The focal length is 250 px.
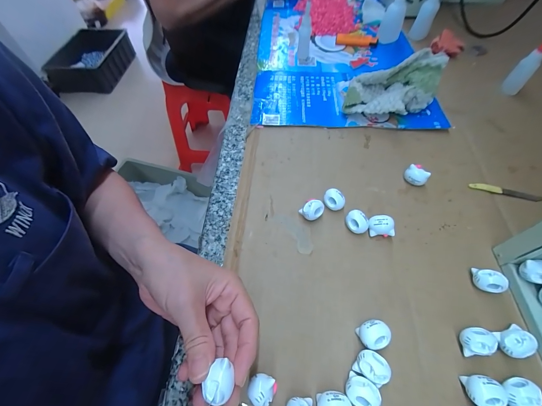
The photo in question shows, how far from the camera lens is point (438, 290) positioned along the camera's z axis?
259 mm

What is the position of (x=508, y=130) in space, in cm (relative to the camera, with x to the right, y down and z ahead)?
(34.8, -10.7, 38.2)

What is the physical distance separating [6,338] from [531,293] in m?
0.419

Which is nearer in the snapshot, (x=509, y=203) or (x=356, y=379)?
(x=356, y=379)

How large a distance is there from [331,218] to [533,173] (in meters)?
0.276

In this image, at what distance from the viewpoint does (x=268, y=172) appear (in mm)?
336

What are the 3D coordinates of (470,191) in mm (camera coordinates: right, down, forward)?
(248, -15, 322)

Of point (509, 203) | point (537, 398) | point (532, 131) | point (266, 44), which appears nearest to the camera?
point (537, 398)

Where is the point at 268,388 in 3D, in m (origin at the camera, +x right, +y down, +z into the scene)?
(-0.002, 0.140, 0.194)

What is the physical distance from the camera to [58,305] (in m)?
0.195

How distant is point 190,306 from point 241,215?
13.2cm

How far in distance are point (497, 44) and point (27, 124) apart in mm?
717

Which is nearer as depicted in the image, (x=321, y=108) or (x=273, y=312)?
(x=273, y=312)

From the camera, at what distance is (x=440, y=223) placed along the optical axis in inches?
11.73

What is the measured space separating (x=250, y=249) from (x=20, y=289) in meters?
0.183

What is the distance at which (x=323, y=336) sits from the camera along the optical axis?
0.235 meters

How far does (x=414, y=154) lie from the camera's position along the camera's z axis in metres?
0.350

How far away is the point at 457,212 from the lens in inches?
12.17

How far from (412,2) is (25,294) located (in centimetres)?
77.0

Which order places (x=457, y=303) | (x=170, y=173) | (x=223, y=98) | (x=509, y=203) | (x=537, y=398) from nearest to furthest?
(x=537, y=398), (x=457, y=303), (x=509, y=203), (x=223, y=98), (x=170, y=173)

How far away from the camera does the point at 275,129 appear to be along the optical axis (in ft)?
1.244

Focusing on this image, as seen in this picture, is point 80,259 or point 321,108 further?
point 321,108

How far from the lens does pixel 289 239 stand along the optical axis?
285mm
